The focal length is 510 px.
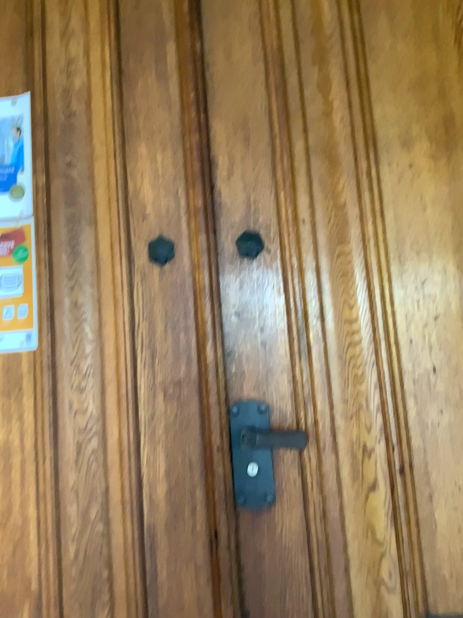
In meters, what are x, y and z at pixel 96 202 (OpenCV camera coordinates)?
(-0.31, -0.23, 1.19)

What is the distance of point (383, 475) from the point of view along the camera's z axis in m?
1.05

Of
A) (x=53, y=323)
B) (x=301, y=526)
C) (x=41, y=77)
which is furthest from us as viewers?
(x=41, y=77)

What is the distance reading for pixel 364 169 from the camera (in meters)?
1.13

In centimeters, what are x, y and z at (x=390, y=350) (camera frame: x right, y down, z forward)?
(34, 10, 108)

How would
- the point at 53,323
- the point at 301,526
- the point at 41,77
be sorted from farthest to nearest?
1. the point at 41,77
2. the point at 53,323
3. the point at 301,526

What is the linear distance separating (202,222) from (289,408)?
45 cm

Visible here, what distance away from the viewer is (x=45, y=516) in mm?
1097

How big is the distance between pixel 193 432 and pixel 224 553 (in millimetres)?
250

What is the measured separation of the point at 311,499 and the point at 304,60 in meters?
0.98

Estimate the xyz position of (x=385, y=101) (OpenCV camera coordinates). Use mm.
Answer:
(352, -454, 1160)

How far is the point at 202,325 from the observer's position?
3.67 feet

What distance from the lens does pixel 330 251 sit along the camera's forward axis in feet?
3.73

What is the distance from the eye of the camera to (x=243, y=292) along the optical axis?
1.14 m

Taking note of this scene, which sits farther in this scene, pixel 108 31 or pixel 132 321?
pixel 108 31

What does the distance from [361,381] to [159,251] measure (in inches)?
20.9

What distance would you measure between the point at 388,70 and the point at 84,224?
0.78 metres

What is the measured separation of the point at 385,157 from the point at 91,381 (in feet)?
2.71

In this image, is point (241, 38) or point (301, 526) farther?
point (241, 38)

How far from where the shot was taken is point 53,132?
121 cm

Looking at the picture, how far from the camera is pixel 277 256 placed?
1140mm

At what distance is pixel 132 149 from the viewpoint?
1205 mm

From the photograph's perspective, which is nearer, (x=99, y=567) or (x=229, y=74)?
(x=99, y=567)
